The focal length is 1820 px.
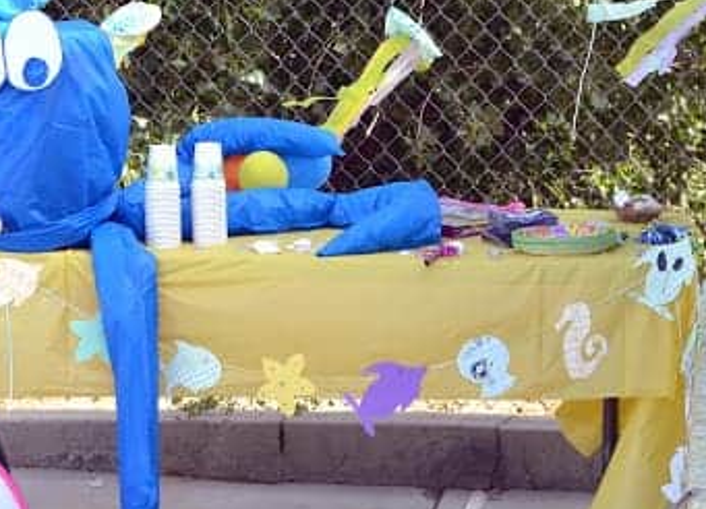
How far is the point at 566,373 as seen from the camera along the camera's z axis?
374 centimetres

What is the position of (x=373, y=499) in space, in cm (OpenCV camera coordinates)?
(5, 63, 470)

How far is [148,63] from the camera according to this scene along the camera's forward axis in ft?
17.8

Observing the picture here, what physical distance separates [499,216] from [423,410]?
1.11 meters

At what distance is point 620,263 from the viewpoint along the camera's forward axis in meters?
3.71

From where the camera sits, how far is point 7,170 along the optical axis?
12.4 feet

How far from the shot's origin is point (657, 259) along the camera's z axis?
3.68 meters

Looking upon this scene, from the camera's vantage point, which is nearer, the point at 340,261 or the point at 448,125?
the point at 340,261

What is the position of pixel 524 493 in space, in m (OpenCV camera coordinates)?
(0.45, 0.62, 4.73)

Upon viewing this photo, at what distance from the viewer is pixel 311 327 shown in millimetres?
3777

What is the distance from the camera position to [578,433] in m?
4.18

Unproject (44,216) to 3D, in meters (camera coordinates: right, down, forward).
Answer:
(-0.65, -0.08, 3.85)

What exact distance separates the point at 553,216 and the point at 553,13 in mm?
1252

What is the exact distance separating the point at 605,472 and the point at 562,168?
1.75 m

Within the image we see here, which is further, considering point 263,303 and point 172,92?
point 172,92

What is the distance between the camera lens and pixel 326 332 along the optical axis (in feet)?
12.4

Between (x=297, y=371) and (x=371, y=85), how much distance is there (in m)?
1.02

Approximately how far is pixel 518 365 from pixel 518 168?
69.6 inches

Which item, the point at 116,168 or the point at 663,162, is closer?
the point at 116,168

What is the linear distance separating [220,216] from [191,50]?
1.59 m

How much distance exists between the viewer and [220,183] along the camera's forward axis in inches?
154
